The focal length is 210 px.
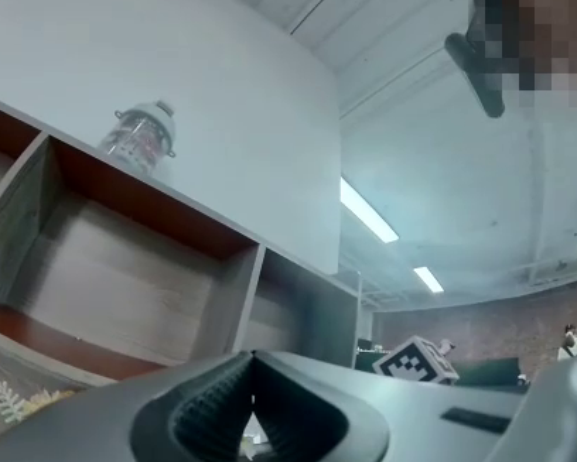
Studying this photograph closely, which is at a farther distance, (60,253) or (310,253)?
(310,253)

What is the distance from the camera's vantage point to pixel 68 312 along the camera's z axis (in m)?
0.18

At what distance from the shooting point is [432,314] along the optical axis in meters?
4.34

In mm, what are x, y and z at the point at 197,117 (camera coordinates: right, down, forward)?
(-203, -269, 438)

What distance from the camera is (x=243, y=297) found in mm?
252

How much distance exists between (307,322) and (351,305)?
120 millimetres

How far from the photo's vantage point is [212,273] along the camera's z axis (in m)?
0.36

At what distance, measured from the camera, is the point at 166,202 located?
0.23 meters

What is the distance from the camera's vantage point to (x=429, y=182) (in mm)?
2087

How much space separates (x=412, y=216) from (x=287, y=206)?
8.380 ft

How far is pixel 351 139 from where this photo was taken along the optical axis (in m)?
1.87

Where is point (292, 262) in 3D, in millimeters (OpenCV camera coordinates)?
(6, 48, 326)

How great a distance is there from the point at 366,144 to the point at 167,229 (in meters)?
1.99

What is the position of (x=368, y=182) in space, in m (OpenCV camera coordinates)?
(0.858, -0.513, 2.260)

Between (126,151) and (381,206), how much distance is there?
2.67 meters

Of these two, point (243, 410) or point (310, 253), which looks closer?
point (243, 410)

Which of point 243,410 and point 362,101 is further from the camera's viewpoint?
point 362,101

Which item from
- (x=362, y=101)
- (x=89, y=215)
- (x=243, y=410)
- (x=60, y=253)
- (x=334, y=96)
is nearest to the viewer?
(x=243, y=410)

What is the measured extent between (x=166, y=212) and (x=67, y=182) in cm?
17.2

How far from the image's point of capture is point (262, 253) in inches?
11.16

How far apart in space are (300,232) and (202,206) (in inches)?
13.26

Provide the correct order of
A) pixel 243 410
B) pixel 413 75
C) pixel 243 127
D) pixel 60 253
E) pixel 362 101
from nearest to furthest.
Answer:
pixel 243 410 → pixel 60 253 → pixel 243 127 → pixel 413 75 → pixel 362 101

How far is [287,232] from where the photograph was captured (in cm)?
51.8
